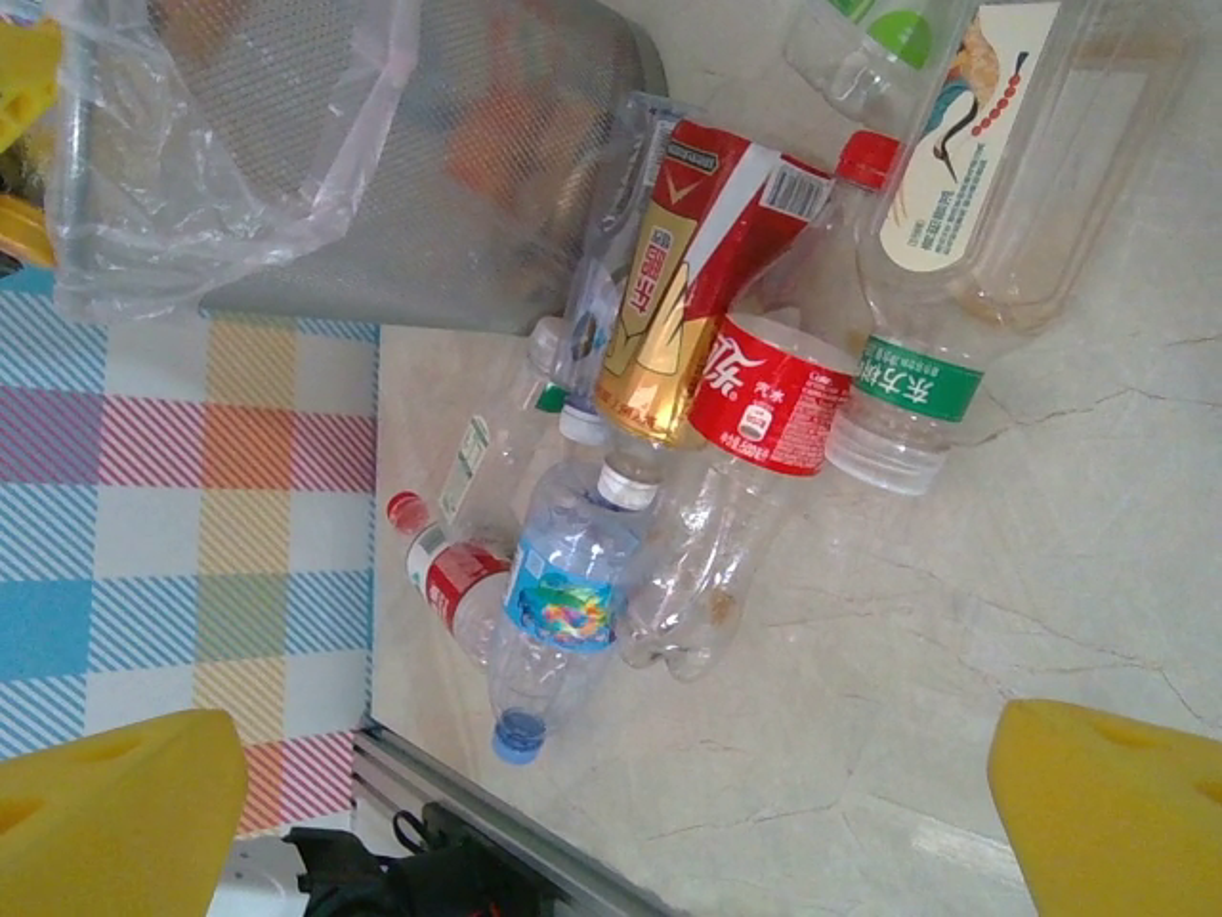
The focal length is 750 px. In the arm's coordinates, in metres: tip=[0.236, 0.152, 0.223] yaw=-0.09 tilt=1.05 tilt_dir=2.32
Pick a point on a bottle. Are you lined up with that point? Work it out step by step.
Bottle: pixel (587, 516)
Going straight down, the gripper lands at: (1192, 642)
Error right in the image ≈ -0.237 m
Error up in the image ≈ 0.054 m
Image right, in the arm's axes = (cos(yaw), sin(yaw)) = (cos(-0.09), sin(-0.09)) = (0.996, -0.090)
Image up, in the arm's axes = (-sin(yaw), cos(yaw)) = (0.090, 0.996)
Move = error right × image right + error up × image up = -0.237 × (0.996, -0.090) + 0.054 × (0.090, 0.996) = (-0.231, 0.075) m
Target = tip + move = (0.236, 0.152) + (-0.231, 0.075) = (0.005, 0.227) m
Length of the move = √((-0.231)² + 0.075²) = 0.243 m
Lined up (within 0.02 m)? 0.243 ≥ 0.02, so no
